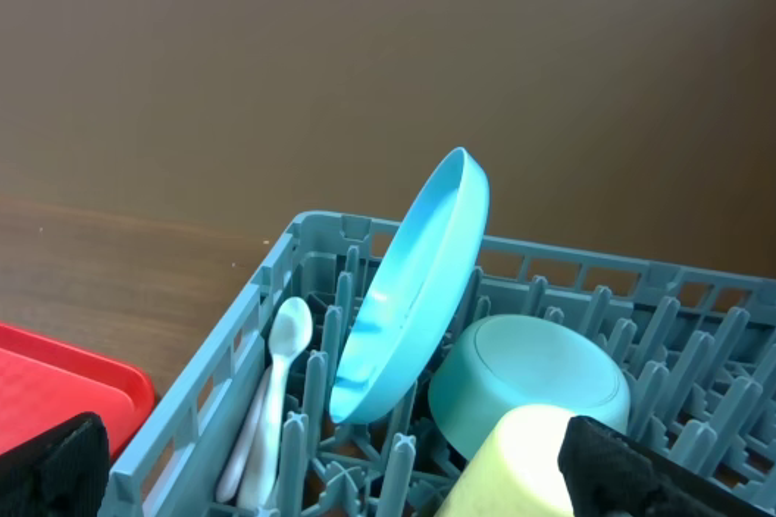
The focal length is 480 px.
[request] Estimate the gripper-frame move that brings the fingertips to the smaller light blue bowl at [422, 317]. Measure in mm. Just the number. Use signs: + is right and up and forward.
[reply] 40, -45, 121
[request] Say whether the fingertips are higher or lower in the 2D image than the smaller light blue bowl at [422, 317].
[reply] Lower.
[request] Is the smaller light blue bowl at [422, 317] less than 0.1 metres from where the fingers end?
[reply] Nope.
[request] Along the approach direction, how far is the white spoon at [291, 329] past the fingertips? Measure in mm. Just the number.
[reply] 234
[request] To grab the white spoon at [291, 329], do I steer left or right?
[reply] left
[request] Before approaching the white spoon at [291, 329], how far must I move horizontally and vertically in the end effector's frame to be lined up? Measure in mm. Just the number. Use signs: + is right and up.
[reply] -34, -124
